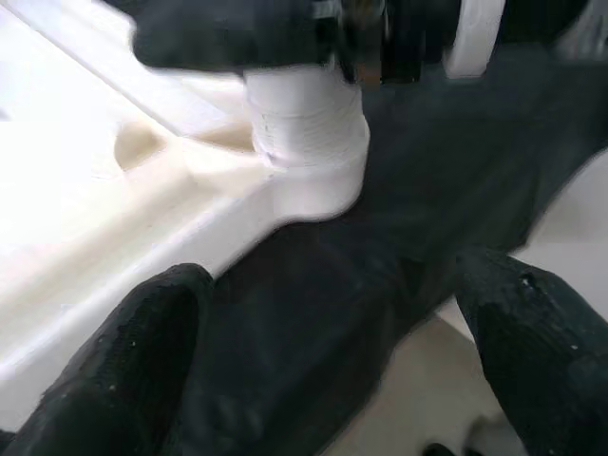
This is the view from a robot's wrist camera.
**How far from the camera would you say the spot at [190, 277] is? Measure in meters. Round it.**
About 0.09 m.

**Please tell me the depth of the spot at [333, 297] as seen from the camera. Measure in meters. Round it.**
Approximately 0.18 m.

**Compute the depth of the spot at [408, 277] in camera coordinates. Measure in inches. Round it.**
8 in, roughly.

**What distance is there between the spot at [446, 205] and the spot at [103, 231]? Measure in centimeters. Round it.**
17 cm or so.

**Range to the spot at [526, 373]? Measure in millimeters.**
I'd estimate 69 mm.

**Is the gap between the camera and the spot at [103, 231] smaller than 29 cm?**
Yes.

